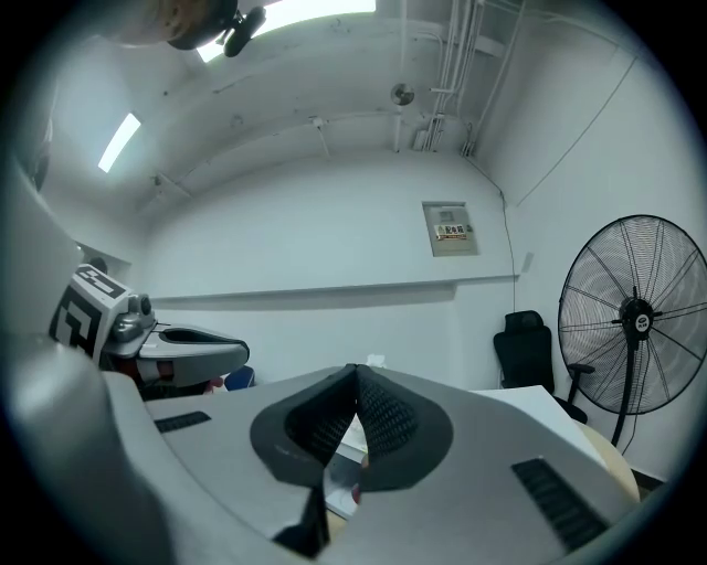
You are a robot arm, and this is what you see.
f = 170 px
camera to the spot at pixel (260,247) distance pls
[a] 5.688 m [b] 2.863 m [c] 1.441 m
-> c
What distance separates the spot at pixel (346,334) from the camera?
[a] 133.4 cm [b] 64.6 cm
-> a
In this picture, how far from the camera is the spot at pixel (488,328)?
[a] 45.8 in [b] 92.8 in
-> a
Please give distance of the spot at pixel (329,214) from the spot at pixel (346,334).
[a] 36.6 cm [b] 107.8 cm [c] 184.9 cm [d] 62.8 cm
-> b
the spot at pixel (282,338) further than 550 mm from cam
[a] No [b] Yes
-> b
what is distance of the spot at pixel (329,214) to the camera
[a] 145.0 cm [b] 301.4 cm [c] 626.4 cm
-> a
